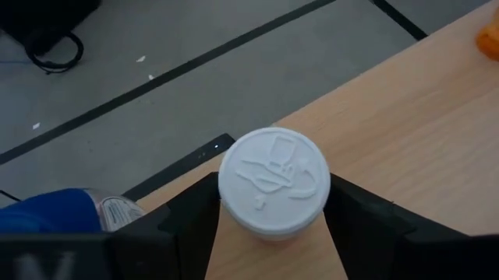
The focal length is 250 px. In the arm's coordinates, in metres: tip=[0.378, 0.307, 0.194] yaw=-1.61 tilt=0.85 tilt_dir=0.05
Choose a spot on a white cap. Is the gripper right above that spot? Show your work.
White cap: pixel (274, 178)
Where the gripper would land: (274, 186)
Gap right in the picture ≈ 0.000 m
Gap up in the picture ≈ -0.004 m
Picture right, in the arm's axes = (cos(yaw), sin(yaw)) = (cos(-1.61), sin(-1.61)) = (-0.039, -0.999)
Picture up, in the arm's axes = (-sin(yaw), cos(yaw)) = (0.999, -0.039)
Move = gap right × picture right + gap up × picture up = 0.000 × (-0.039, -0.999) + (-0.004) × (0.999, -0.039) = (-0.004, 0.000) m
New position = tip + move = (0.378, 0.307) + (-0.004, 0.000) = (0.374, 0.307) m
Distance to move = √((-0.004)² + 0.000²) = 0.004 m
Lined up (within 0.02 m)? 0.004 < 0.02, so yes
